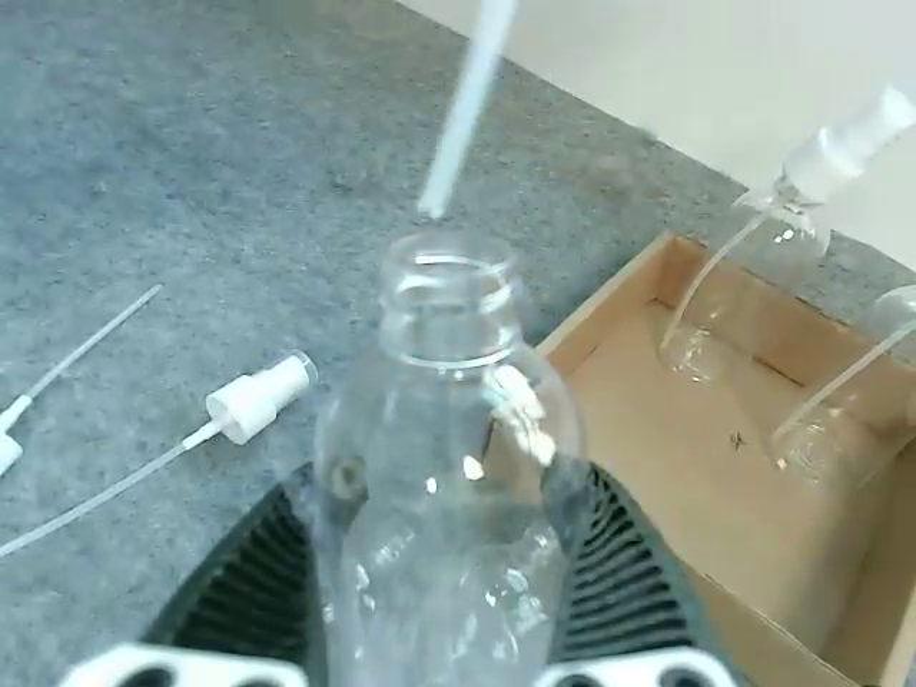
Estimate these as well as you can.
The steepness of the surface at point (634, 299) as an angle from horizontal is 84 deg.
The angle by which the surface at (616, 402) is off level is 2 deg.
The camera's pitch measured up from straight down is 42 deg.
